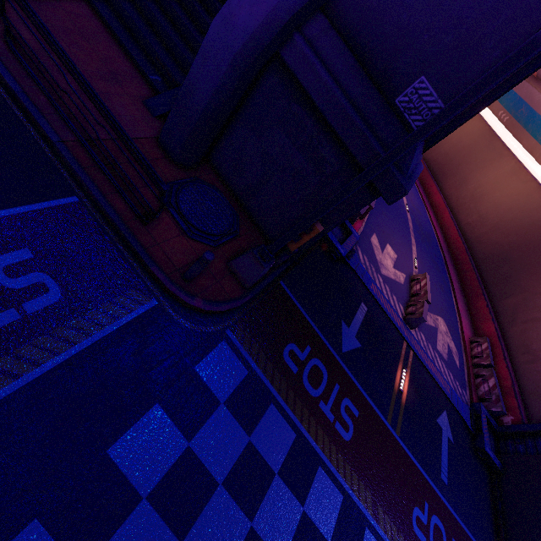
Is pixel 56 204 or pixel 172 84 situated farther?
pixel 172 84

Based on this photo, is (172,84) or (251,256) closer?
(251,256)

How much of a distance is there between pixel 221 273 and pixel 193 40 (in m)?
7.94

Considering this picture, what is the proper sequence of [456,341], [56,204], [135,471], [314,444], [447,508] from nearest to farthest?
[135,471] < [56,204] < [314,444] < [447,508] < [456,341]

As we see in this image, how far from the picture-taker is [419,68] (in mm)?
5336

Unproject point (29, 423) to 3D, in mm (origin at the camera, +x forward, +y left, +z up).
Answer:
(3658, 3264, -2063)

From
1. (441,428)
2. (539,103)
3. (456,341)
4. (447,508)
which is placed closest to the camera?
(447,508)

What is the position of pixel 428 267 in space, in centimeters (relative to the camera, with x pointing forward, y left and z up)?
(1889, -1107, 21)

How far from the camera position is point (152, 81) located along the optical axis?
318 inches

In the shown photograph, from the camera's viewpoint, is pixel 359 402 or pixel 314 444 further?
pixel 359 402

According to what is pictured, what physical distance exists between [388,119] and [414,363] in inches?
380

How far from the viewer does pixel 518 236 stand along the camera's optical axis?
2134 centimetres

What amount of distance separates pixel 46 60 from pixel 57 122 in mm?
1909

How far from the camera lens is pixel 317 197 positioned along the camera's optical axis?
7027 mm

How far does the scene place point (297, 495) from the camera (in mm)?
5578

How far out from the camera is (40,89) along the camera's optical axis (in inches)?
226

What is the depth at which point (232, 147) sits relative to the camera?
769 cm

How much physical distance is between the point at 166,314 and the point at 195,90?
16.4 feet

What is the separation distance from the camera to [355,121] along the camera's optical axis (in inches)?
222

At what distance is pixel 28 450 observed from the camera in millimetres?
3543

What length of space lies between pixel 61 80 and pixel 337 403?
10508mm

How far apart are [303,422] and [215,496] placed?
2551mm

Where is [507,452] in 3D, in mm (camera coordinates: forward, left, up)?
(11867, -10402, -7992)
